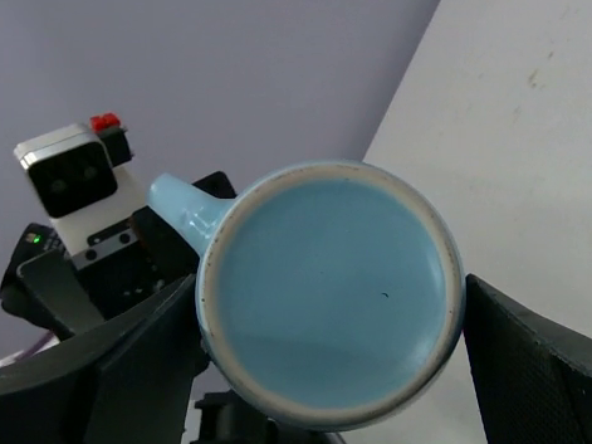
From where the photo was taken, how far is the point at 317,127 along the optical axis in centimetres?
82.7

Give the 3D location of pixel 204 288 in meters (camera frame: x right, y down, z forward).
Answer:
(-0.021, 0.015, 0.116)

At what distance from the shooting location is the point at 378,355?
111 mm

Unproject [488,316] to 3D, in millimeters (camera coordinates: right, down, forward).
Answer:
(46, 22, 114)

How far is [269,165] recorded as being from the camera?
81.4cm

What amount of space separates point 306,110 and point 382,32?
0.632ft

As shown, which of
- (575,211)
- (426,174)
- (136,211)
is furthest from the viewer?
(426,174)

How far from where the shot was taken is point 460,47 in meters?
0.693

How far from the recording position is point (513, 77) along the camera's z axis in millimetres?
563

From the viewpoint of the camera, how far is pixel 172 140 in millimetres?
760

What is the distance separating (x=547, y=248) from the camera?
0.428 metres

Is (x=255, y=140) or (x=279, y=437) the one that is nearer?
(x=279, y=437)

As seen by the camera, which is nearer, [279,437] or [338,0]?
[279,437]

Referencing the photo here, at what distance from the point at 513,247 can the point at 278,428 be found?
0.327m

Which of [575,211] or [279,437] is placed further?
[279,437]

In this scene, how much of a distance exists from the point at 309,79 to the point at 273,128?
0.101 meters

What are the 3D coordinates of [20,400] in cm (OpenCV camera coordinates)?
(-3.3, 2.2, 6.2)

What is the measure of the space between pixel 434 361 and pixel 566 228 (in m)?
0.374

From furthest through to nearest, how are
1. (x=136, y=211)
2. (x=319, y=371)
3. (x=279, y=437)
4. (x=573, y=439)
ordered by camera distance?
(x=279, y=437) > (x=136, y=211) > (x=319, y=371) > (x=573, y=439)

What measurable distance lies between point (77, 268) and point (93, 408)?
209 millimetres

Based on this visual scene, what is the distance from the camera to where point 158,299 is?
0.121 metres

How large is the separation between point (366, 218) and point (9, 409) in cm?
7.9

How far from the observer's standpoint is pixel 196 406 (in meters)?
0.539
